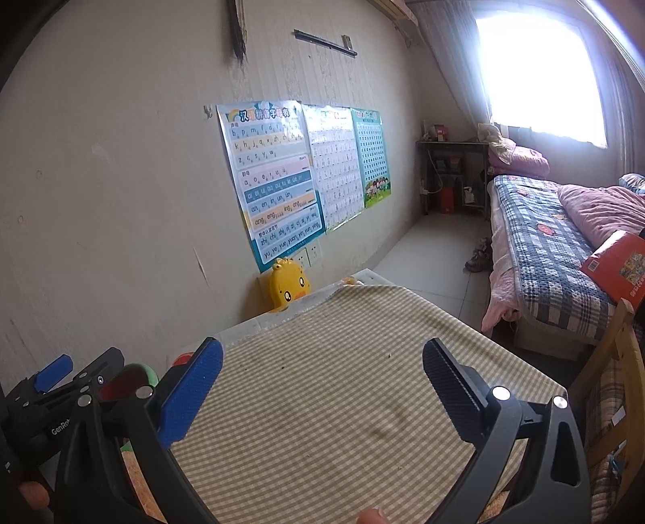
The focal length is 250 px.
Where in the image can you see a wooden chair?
(630, 369)

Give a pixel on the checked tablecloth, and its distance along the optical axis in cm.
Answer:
(343, 403), 32.0 cm

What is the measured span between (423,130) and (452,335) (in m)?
2.508

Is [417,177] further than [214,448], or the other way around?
[417,177]

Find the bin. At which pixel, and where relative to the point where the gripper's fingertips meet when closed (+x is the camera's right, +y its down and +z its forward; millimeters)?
(133,377), offset (-403, 188, 246)

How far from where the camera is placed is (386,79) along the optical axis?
4.603ft

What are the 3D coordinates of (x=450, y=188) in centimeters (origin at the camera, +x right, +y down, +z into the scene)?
(124.8, -81.5, 208.9)

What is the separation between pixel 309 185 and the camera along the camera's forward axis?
0.979 m

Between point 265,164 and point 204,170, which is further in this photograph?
point 265,164

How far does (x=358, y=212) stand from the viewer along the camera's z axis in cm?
132.2

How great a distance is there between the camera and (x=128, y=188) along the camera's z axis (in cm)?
44.8

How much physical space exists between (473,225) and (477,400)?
230.5 cm

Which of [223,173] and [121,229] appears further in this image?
[223,173]

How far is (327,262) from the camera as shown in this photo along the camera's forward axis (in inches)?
45.92

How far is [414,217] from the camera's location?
2.104 m

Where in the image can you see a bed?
(544, 258)

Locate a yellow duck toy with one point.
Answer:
(288,288)

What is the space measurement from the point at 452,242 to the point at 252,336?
167.8 centimetres

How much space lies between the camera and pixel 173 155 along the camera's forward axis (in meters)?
0.526

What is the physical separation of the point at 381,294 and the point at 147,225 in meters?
0.604

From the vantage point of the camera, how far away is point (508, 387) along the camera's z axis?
0.855 ft

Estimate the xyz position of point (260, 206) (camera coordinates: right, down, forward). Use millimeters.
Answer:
(-213, -220, 804)
